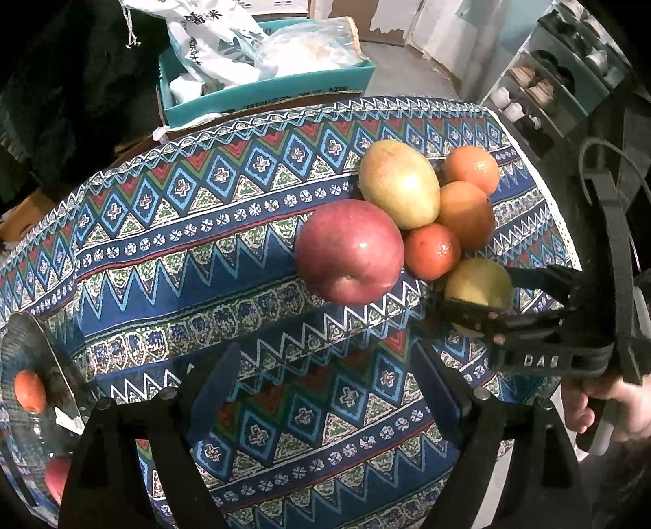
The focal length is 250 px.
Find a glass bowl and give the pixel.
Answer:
(25, 448)

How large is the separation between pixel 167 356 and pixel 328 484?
0.15 meters

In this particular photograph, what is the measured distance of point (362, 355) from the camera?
0.609ft

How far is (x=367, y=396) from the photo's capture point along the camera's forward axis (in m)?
0.17

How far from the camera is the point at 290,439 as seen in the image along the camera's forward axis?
0.15 m

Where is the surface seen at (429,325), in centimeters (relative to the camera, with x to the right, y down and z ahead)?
(9.0, 4.4, 19.8)

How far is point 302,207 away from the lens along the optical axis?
0.21 meters

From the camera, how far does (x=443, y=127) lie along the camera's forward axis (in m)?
0.26

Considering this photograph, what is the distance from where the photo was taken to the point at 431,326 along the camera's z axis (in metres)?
0.20

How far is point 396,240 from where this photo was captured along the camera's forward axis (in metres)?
0.15

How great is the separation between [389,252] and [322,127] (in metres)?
0.15

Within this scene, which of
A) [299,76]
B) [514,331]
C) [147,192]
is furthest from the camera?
[299,76]

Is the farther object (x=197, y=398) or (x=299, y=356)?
(x=299, y=356)

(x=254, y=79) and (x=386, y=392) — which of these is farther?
(x=254, y=79)

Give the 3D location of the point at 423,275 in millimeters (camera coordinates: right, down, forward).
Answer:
(81, 1, 192)

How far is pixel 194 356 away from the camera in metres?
0.15

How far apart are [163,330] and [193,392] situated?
112 mm

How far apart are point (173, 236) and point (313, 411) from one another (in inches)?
6.88
